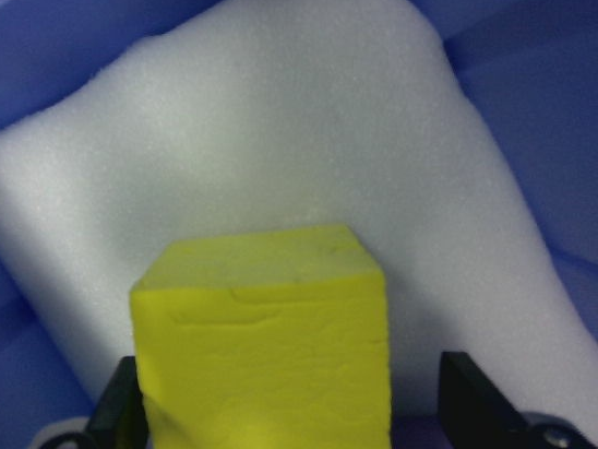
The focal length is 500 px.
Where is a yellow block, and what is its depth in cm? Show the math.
Pixel: (262, 328)
Endpoints: (136, 347), (387, 335)
Size in the image = √((387 − 136)² + (347 − 335)²) = 251 px
Real size ≈ 6.0 cm
Distance from the camera = focal length × real size ÷ size in the image = 500 × 6.0 ÷ 251 = 12.0 cm
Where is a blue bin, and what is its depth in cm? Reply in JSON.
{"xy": [12, 42], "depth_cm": 15.0}
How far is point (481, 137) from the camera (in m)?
0.171
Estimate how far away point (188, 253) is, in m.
0.158
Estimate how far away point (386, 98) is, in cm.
17.2
